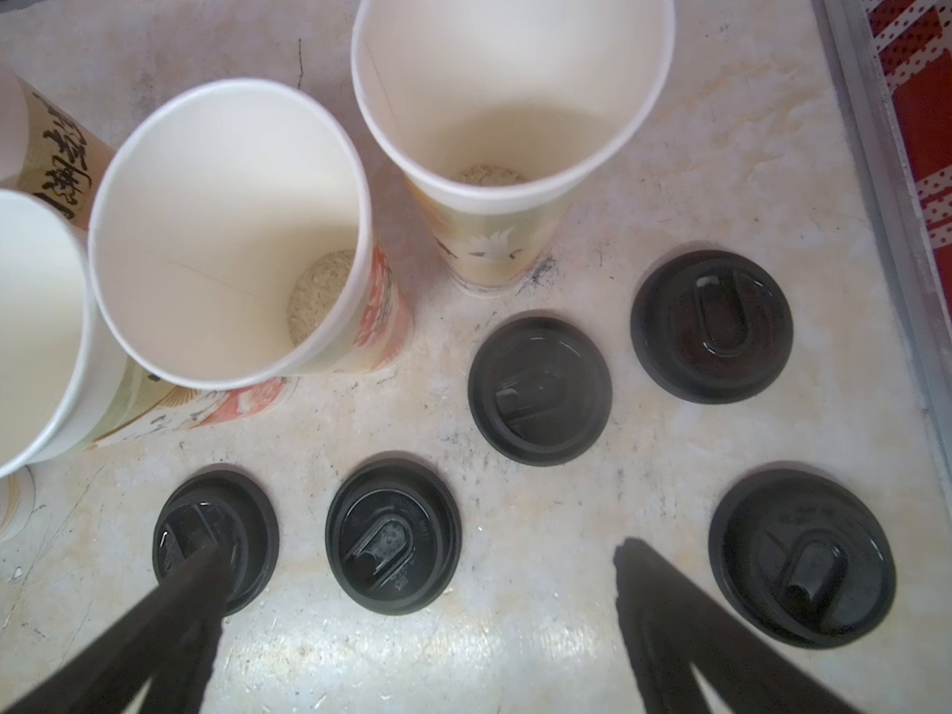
[request] the black round plastic lid at (391, 522) less than 0.27 m from the end effector fingertips
[reply] Yes.
